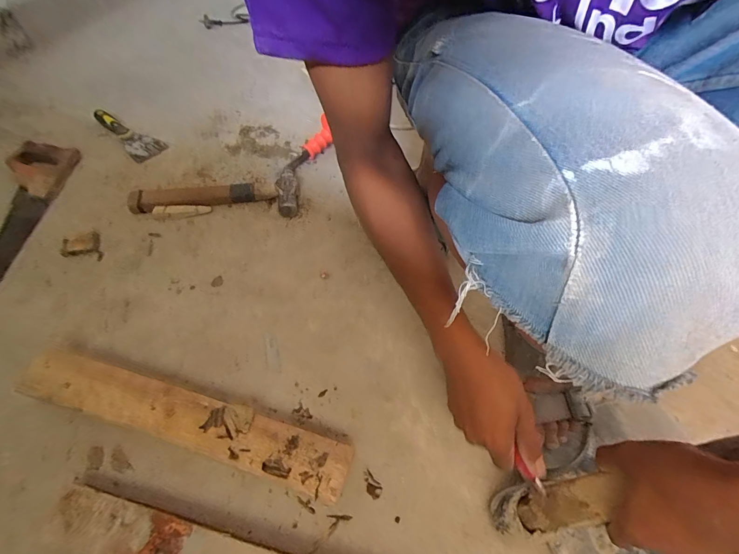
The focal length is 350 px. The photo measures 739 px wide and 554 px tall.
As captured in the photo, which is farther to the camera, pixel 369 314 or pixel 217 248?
pixel 217 248

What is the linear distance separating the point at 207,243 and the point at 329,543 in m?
0.477

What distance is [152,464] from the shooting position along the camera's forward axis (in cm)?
40.8

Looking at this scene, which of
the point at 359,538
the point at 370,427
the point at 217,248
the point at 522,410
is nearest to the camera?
the point at 522,410

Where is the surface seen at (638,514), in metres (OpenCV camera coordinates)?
(0.191, 0.169, 0.245)

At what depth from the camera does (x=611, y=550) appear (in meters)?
0.376

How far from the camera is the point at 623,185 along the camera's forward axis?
0.136 metres

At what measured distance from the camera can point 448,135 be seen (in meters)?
0.225

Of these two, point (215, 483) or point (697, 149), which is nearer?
point (697, 149)

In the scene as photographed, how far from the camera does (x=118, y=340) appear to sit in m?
0.488

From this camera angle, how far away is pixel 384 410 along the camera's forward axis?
0.461 meters

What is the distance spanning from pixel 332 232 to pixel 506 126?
46.9 cm

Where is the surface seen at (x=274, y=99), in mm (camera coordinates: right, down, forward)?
(-238, -444, 863)

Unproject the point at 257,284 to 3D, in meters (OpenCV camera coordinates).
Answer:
(-0.181, 0.012, 0.558)

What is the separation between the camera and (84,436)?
40.3cm

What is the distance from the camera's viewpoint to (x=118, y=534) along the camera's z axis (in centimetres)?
34.8

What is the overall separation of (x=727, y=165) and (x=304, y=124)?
0.790m

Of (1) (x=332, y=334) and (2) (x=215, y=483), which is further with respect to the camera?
(1) (x=332, y=334)

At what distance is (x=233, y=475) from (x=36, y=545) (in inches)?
7.42

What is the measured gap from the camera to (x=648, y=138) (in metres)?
0.140

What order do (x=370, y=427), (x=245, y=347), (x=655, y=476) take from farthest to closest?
(x=245, y=347), (x=370, y=427), (x=655, y=476)

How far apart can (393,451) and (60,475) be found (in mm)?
390

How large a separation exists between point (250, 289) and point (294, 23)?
387mm
